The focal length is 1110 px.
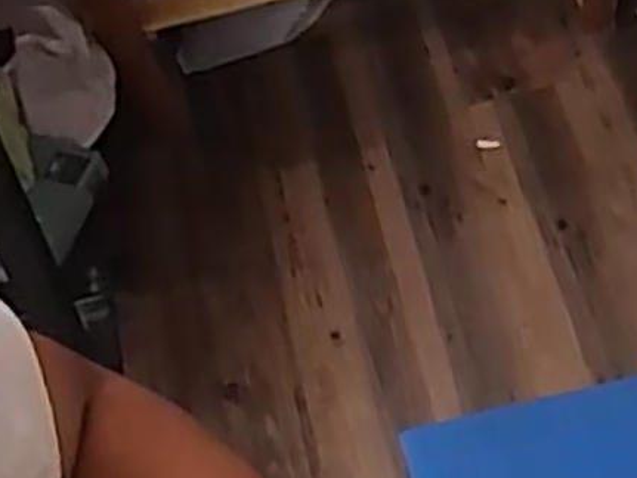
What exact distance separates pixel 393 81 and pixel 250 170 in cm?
29.0

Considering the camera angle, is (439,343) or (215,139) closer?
(439,343)

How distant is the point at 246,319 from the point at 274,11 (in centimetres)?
57.9

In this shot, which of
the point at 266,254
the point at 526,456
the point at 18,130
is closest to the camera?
the point at 526,456

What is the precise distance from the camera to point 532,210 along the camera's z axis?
1712mm

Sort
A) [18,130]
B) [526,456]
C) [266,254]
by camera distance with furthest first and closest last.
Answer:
[266,254] > [18,130] > [526,456]

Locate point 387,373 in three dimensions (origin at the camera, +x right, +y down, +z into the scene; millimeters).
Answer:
(105, 203, 1671)

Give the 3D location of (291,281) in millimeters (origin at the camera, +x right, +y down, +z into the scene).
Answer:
(-41, 66, 1752)

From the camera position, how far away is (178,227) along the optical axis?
1.812 metres

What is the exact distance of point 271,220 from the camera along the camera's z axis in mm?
1827

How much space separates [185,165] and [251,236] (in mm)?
181

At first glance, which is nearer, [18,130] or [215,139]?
[18,130]

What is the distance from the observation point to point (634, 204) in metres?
1.689

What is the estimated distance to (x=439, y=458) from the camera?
71.5cm

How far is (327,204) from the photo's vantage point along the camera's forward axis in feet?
6.060

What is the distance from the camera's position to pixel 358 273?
1.751 meters

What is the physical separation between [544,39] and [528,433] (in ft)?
4.100

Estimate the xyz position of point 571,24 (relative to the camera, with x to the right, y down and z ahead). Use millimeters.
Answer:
(425, -363, 1831)

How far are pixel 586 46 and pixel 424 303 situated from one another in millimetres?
520

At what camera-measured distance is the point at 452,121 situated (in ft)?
5.962

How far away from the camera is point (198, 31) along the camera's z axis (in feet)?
6.353

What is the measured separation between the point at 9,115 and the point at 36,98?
0.149 ft
